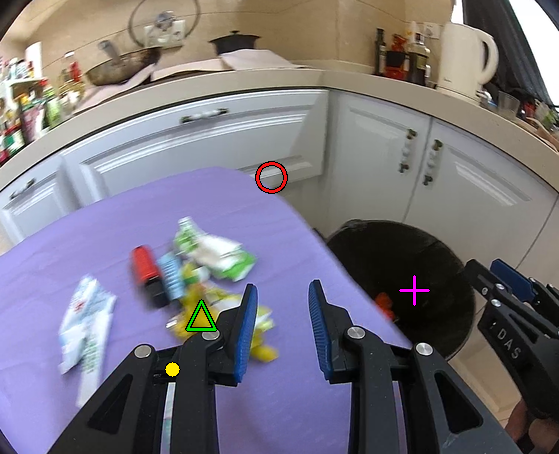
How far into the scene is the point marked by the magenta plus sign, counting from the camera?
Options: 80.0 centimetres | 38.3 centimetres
38.3 centimetres
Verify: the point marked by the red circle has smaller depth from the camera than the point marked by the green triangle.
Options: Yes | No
No
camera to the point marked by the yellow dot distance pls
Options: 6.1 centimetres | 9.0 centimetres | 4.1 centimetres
6.1 centimetres
